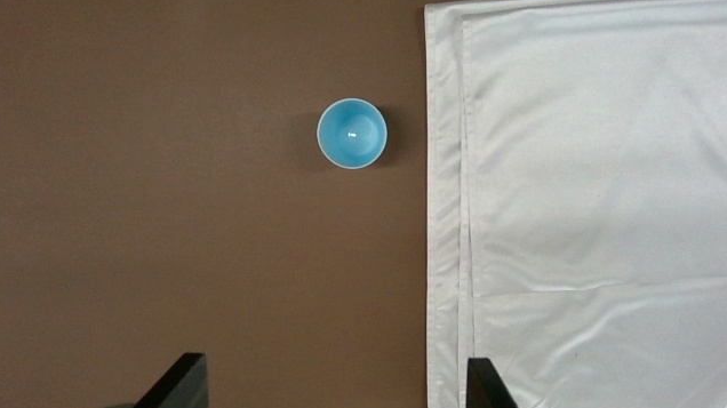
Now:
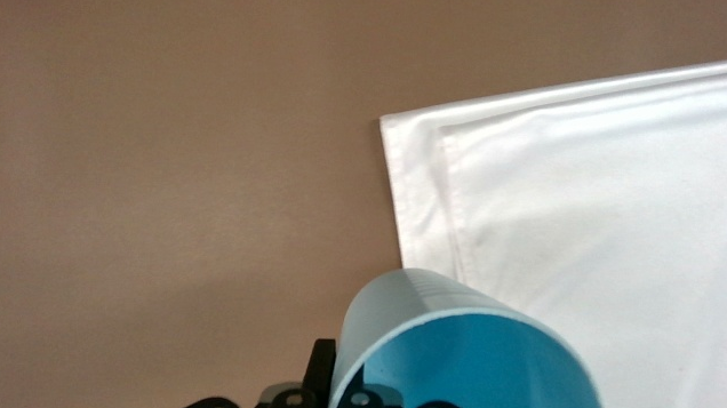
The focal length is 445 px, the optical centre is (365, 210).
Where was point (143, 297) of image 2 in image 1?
[262, 109]
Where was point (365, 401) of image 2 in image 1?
on the gripper
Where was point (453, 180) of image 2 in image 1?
[466, 51]
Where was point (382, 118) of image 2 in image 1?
[426, 5]
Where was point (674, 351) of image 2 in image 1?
[597, 183]
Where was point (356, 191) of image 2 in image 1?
[402, 53]
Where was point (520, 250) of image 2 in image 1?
[504, 104]
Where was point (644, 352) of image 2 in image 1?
[576, 181]
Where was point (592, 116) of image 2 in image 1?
[566, 17]
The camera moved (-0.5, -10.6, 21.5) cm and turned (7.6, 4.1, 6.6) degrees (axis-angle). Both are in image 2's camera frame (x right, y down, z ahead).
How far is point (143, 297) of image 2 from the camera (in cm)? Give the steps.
Same point in image 1: (262, 109)
Lens distortion: small
With the camera's turn undone = (262, 109) rotated by (-7.6, -4.1, -6.6) degrees = (223, 182)
Shift in y = 182 - 297 = -115 px
Pixels from centre = 182 - 210 = -28 px
Depth = (focal length × move down - pixels from centre × move ahead) / shift = (445 × (-10.6) - (-28) × 21.5) / (-115) = (-4717 - (-602)) / (-115) = -4115 / (-115) = 35.8 cm
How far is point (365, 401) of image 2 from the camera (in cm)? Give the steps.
Same point in image 1: it moves with the camera, so can't triangulate
Depth by eye ≈ 11.8 cm
